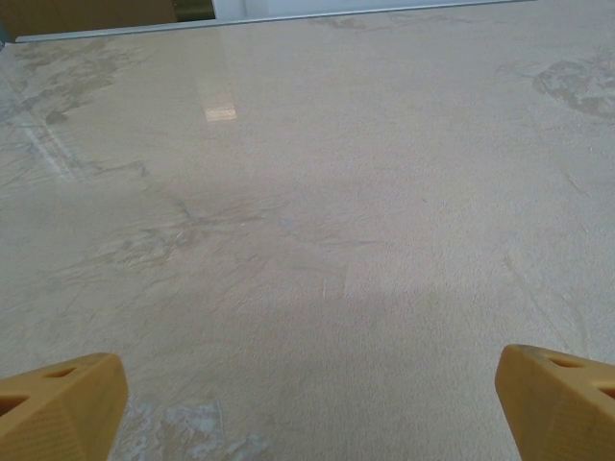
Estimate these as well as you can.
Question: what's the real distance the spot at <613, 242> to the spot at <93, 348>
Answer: 0.258 metres

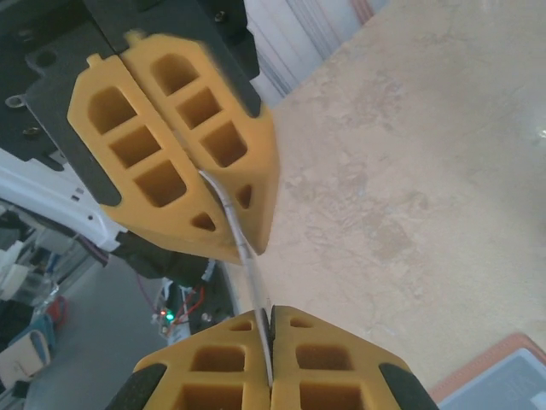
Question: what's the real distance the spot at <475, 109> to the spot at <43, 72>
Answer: 0.421 metres

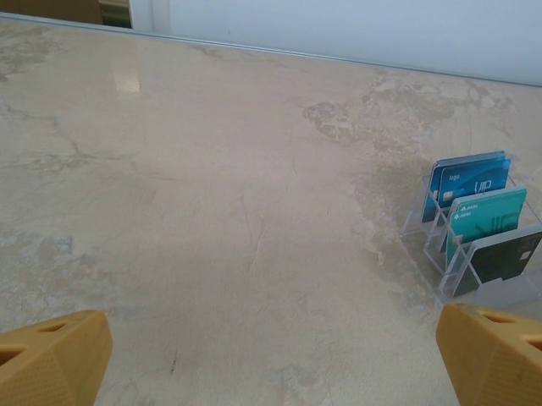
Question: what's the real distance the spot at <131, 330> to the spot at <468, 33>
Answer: 0.724 metres

